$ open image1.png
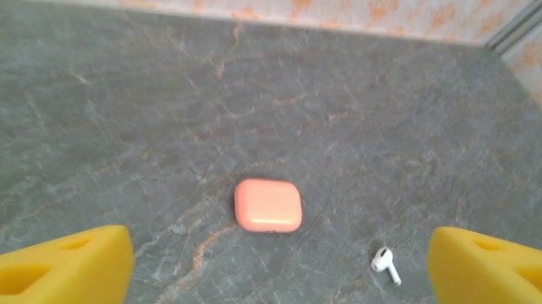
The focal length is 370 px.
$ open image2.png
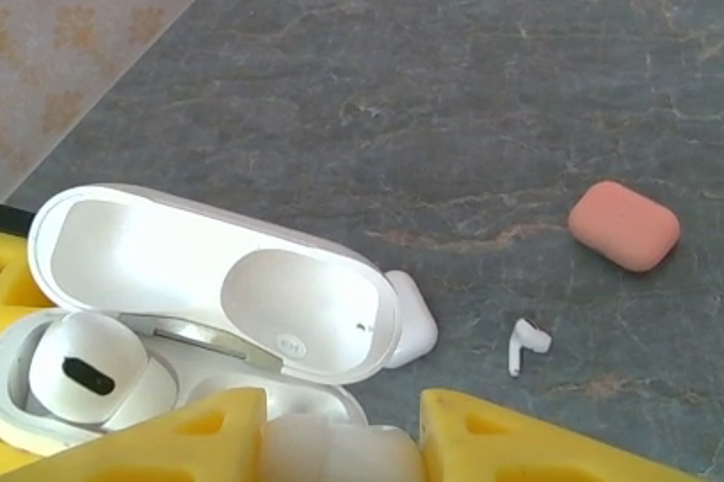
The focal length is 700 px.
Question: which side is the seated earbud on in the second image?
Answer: Left.

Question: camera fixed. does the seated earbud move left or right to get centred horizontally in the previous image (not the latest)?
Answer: Left.

